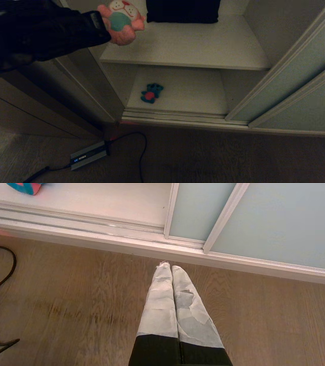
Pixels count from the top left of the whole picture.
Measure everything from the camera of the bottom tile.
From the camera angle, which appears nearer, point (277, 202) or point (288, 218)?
point (277, 202)

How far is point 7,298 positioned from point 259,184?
0.83 metres

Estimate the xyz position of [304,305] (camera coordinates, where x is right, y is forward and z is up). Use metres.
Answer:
(0.529, 0.742, -0.115)

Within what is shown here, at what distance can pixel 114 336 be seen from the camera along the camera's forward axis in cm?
62.8

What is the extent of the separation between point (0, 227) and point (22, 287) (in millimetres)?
252

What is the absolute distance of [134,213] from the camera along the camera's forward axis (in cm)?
73.9

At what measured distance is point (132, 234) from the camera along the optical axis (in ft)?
2.34

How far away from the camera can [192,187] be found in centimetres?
51.4

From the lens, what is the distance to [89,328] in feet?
2.06

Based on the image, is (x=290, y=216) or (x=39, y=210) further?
(x=39, y=210)

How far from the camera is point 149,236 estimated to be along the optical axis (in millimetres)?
719

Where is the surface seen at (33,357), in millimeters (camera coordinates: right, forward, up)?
(-407, 577, -261)

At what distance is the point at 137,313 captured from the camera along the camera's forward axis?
26.15 inches

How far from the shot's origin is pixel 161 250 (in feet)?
2.34

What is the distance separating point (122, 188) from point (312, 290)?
84.6 cm

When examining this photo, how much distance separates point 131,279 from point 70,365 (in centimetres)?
34.5
